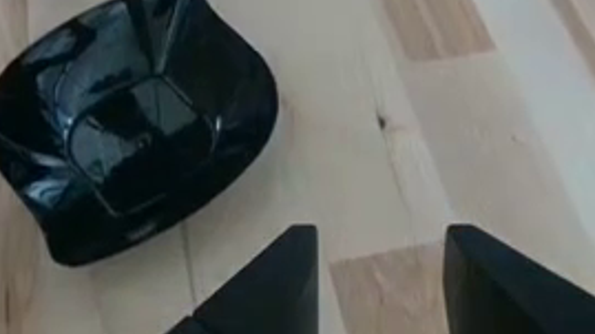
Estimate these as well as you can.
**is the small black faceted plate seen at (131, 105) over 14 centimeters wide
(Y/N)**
N

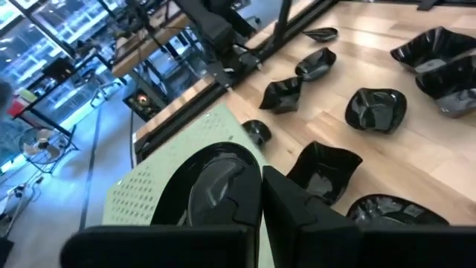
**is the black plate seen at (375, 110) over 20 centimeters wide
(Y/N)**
N

